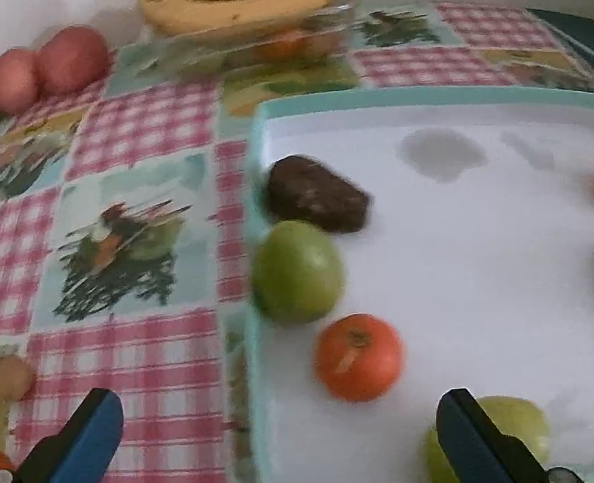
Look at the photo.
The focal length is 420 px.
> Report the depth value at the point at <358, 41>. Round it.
0.37 meters
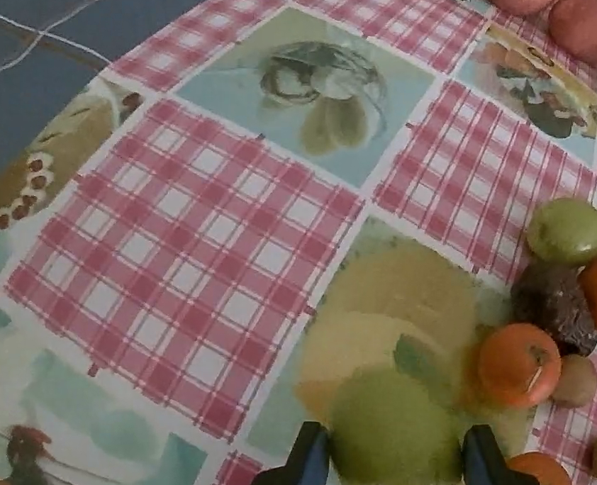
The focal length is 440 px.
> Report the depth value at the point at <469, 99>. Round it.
0.26 meters
